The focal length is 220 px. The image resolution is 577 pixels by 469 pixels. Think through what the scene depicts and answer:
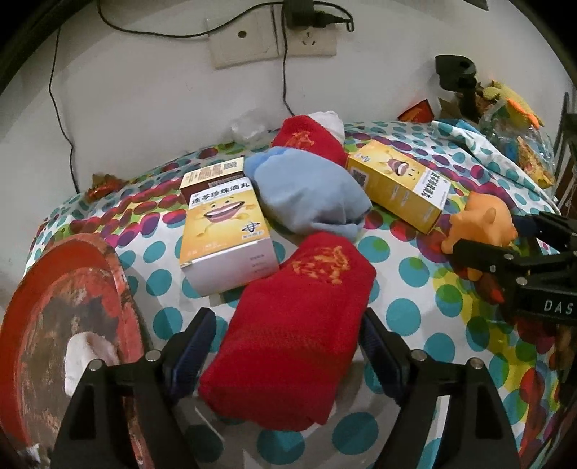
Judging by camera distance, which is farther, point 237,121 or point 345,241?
point 237,121

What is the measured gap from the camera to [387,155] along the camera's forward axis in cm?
16.1

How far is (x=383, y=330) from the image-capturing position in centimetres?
8.5

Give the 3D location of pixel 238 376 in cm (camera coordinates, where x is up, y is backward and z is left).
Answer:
(-4.3, -6.5, 1.6)

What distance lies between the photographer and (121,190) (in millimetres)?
250

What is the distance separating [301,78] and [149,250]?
28.6 centimetres

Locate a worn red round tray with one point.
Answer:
(61, 325)

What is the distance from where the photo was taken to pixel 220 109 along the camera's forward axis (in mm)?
250

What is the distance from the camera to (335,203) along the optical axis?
12.0 centimetres

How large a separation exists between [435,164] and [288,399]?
0.29 m

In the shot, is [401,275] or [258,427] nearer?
[258,427]

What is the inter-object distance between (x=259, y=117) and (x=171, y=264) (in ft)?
0.74

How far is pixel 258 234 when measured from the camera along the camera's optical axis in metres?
0.11

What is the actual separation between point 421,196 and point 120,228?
287 millimetres

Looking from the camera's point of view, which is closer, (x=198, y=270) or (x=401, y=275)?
(x=198, y=270)

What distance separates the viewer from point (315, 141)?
0.17 meters

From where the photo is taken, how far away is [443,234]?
149 millimetres

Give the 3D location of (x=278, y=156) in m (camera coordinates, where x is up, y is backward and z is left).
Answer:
(0.068, -0.152, 0.004)

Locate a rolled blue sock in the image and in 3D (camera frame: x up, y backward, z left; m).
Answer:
[310,195], at (0.031, -0.124, -0.015)

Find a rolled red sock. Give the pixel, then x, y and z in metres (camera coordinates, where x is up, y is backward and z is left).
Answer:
(299,325), at (-0.029, -0.080, -0.006)
